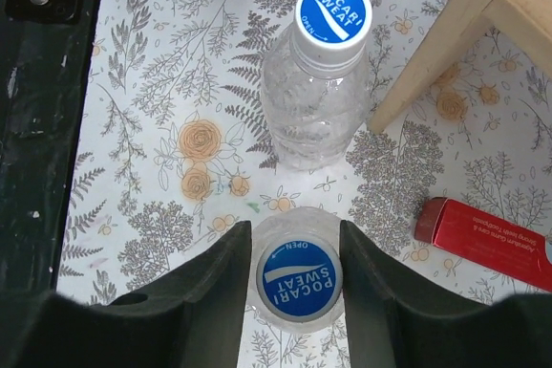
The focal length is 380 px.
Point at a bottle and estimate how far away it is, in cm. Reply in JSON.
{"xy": [315, 96], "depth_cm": 17.7}
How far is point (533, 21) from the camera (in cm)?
13.7
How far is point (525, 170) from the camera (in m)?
0.347
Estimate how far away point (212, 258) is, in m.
0.102
